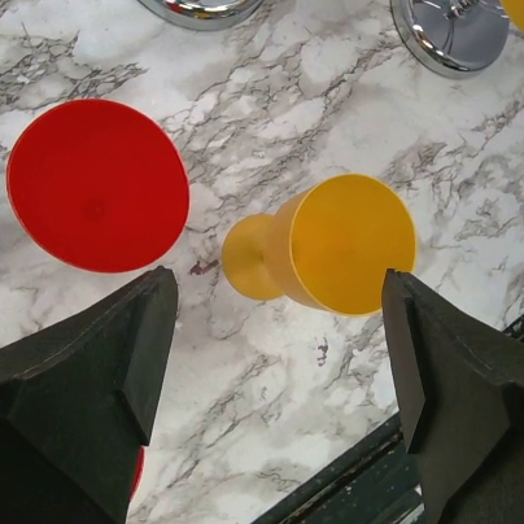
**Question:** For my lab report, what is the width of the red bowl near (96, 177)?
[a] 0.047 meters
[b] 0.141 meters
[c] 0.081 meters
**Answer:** c

